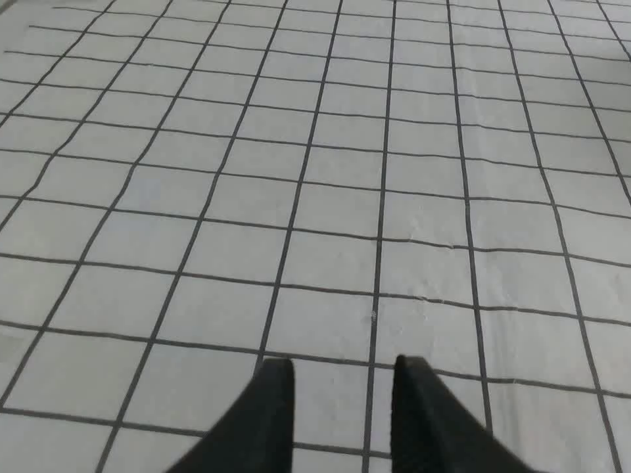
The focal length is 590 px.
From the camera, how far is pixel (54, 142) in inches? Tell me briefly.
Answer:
Somewhere near 14.3in.
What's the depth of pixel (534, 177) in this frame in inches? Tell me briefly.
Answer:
14.1in or so.
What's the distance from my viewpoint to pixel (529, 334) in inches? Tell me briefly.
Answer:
Pixel (529, 334) sits about 10.7in away.
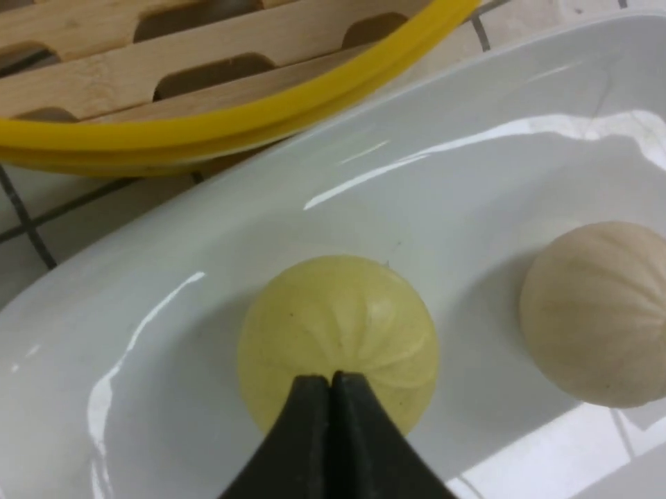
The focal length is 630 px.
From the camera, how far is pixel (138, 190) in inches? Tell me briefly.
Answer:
Somewhere near 7.0in.
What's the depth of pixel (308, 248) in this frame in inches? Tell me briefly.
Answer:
7.3in or so.
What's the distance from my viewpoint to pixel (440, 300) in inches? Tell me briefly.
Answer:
Pixel (440, 300) sits about 7.7in away.
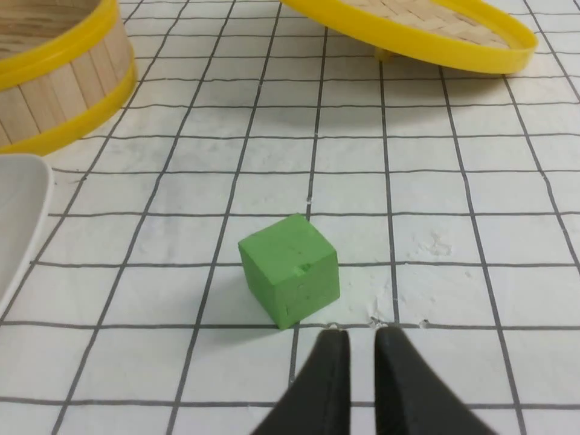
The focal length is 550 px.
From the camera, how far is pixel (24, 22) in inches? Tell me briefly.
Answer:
Somewhere near 19.4in.
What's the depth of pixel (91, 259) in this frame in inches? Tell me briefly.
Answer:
12.4in or so.
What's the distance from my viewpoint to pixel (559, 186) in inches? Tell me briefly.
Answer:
Pixel (559, 186) sits about 12.8in away.
